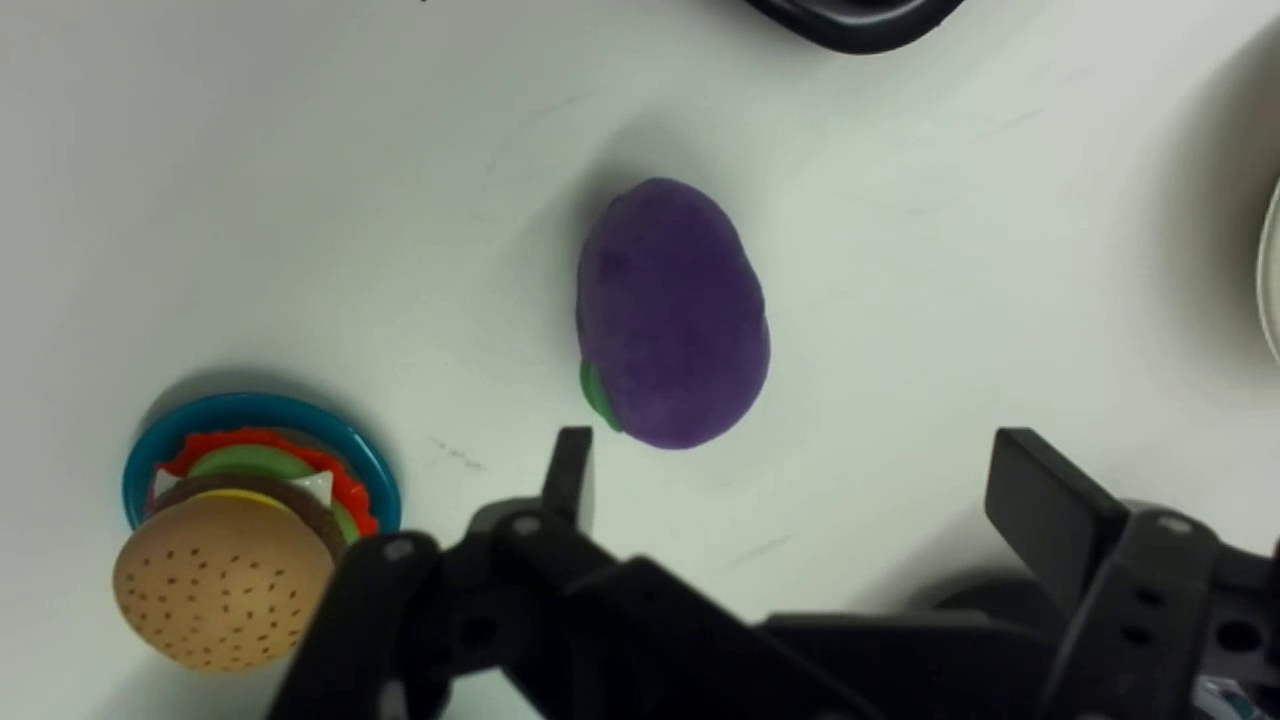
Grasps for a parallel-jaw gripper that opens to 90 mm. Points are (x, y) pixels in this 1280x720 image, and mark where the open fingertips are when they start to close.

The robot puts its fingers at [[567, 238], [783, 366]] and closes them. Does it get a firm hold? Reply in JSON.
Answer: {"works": true}

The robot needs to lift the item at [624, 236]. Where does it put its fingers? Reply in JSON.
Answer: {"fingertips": [[545, 313], [792, 307]]}

